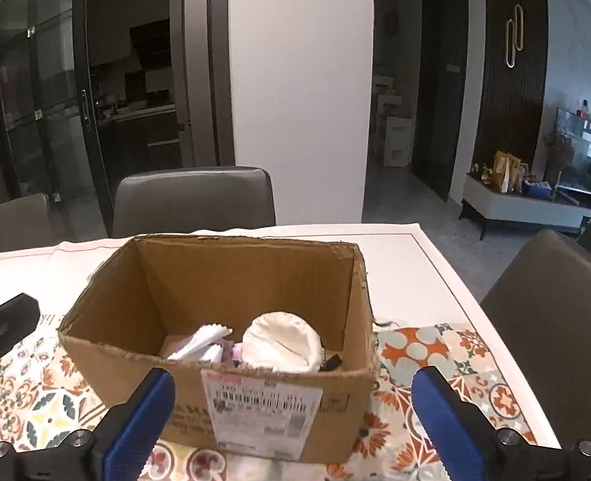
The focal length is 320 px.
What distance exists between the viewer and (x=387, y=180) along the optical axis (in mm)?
3052

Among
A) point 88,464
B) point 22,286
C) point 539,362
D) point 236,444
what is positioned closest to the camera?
point 88,464

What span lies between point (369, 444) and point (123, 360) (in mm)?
230

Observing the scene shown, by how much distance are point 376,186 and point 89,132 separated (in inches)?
93.91

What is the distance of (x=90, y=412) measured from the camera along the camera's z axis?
0.265 metres

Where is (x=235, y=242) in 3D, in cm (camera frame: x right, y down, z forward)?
(-5.4, 0.1, 29.1)

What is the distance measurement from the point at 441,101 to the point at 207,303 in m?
3.005

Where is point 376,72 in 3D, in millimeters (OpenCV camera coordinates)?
(937, -1981, 3307)

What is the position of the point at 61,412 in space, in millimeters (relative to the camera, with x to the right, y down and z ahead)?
(-274, 188, 257)

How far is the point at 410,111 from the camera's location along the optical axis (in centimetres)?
315.7

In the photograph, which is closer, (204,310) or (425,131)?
(204,310)

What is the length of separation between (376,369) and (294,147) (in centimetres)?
127.2

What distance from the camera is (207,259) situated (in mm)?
301

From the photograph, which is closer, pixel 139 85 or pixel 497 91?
pixel 497 91

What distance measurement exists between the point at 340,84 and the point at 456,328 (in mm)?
1127

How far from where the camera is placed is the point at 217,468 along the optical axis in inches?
9.07

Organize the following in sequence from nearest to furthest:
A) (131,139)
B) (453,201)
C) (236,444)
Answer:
(236,444) < (453,201) < (131,139)

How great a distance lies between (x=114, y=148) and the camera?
2.971 m

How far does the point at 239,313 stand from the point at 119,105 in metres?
3.752

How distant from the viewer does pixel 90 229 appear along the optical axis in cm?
161.3

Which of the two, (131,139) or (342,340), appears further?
(131,139)

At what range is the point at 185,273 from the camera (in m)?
0.312

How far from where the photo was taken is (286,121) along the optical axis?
4.209 feet
